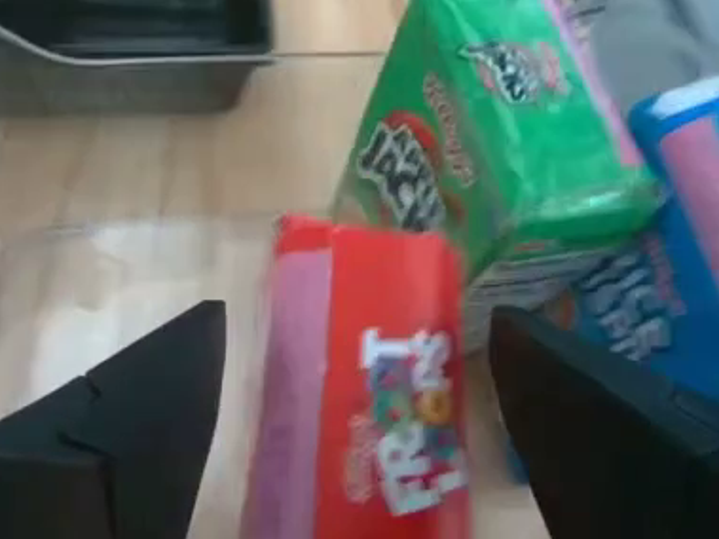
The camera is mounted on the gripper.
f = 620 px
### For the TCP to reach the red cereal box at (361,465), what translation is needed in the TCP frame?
0.3cm to the left / 1.4cm down / 2.0cm back

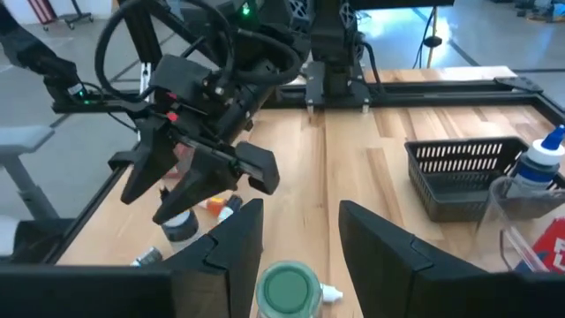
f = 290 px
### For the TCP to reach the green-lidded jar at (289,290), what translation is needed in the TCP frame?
0.5cm to the left / 9.5cm down / 5.5cm forward

